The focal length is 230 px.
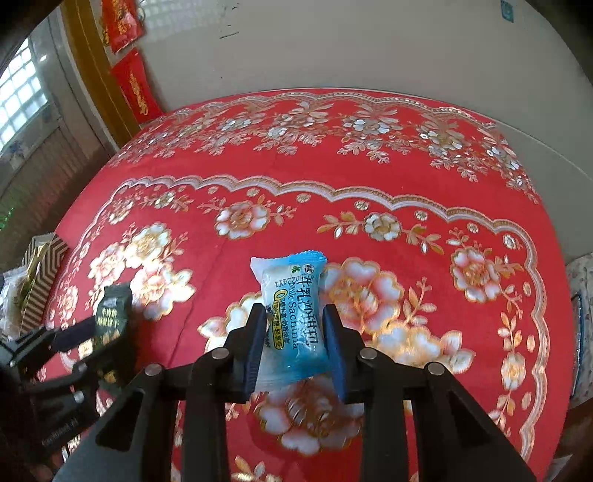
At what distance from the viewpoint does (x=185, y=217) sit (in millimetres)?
210

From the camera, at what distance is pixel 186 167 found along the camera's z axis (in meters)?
0.267

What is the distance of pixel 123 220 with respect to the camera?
9.17 inches

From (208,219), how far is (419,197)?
0.193 metres

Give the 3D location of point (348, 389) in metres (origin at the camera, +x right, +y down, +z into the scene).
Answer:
(0.017, 0.043, 0.060)

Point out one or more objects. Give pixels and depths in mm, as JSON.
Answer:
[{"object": "green packet", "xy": [113, 307], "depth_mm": 138}]

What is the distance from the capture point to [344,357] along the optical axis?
0.242 ft

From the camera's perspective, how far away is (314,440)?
95mm

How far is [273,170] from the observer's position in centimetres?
22.6

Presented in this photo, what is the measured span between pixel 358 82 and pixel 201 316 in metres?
0.463

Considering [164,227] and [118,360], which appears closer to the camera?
[118,360]

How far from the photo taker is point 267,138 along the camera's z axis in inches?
10.58

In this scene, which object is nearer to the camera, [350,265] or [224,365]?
[224,365]

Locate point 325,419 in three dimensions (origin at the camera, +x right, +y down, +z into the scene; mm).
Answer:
(18, 95, 102)

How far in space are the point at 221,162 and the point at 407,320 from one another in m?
0.256

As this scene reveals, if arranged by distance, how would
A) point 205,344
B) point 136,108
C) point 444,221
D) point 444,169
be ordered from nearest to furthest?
point 205,344, point 444,221, point 444,169, point 136,108

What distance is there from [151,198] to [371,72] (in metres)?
0.432

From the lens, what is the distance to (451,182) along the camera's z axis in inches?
7.12
